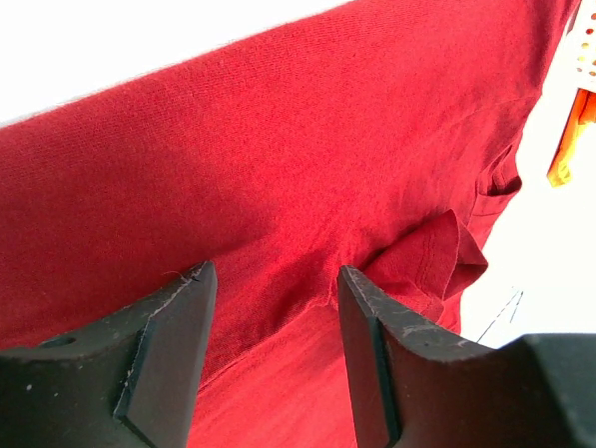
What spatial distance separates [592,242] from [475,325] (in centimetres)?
22.8

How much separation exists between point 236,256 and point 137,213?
0.048 m

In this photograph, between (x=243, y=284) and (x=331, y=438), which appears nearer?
(x=243, y=284)

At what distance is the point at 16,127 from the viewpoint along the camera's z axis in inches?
3.50

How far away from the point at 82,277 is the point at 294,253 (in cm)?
9.3

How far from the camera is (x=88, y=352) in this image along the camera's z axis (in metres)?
0.065

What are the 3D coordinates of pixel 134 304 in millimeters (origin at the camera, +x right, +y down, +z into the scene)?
(-43, 21, 101)

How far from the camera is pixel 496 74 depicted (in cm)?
24.9

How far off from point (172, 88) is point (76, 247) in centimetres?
5.3

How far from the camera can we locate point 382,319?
0.091 m

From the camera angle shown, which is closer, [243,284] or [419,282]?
[243,284]

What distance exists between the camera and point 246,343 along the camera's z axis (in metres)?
0.178

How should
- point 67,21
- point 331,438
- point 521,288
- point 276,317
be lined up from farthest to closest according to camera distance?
point 521,288
point 331,438
point 276,317
point 67,21

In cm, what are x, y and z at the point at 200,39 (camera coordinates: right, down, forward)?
(-2.9, -5.4, 11.4)

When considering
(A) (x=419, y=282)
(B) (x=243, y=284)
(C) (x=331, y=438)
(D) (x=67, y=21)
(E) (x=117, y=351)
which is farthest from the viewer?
(C) (x=331, y=438)

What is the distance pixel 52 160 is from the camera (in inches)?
3.77

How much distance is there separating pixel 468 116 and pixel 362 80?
116 millimetres

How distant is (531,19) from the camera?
0.247 meters

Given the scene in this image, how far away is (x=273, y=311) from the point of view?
0.184m

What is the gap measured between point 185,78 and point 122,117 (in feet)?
0.071

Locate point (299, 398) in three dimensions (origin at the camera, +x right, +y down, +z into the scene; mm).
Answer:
(1, 113, 252)

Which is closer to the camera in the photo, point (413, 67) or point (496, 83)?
point (413, 67)

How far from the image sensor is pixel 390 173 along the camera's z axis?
0.714 feet
